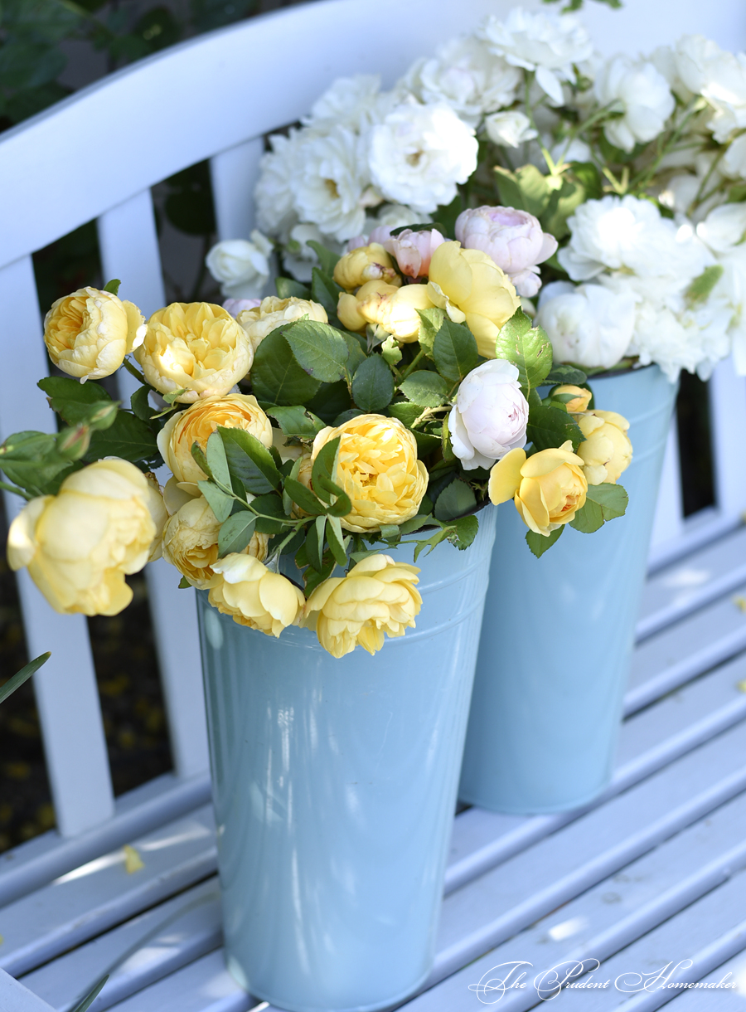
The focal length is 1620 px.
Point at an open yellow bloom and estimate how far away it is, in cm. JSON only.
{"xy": [89, 537], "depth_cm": 83.8}
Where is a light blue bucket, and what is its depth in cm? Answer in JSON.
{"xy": [565, 633], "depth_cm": 124.4}
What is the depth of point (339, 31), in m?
1.27
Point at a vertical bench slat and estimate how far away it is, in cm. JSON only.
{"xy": [162, 579], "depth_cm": 126.3}
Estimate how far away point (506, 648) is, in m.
1.25
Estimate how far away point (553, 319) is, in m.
1.10
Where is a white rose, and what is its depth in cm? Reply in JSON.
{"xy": [464, 79], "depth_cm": 116.6}
